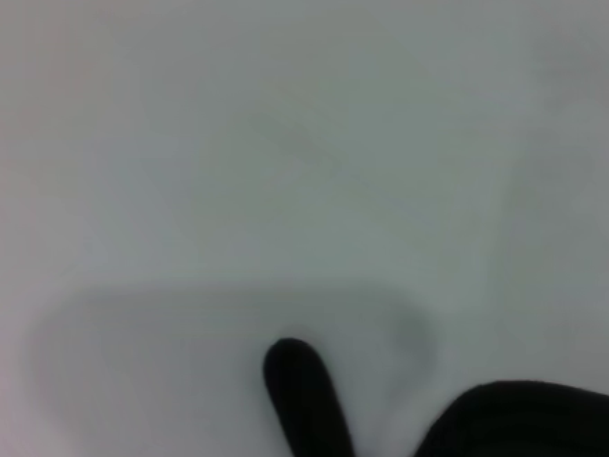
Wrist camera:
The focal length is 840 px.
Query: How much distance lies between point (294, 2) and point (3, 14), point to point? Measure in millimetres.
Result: approximately 88 mm
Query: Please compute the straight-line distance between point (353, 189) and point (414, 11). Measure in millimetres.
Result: approximately 61 mm
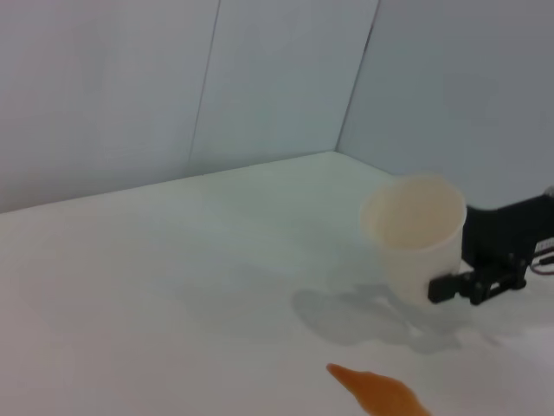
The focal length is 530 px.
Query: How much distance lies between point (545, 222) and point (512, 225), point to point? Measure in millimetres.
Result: approximately 25 mm
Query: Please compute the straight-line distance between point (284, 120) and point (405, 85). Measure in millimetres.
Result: approximately 235 mm
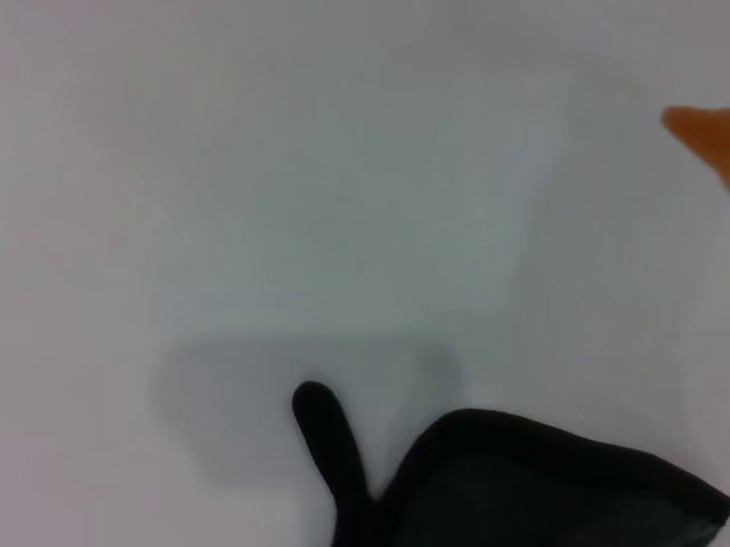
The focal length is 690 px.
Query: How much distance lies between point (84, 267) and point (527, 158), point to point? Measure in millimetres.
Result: approximately 176 mm
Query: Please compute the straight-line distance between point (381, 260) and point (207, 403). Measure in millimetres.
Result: approximately 83 mm
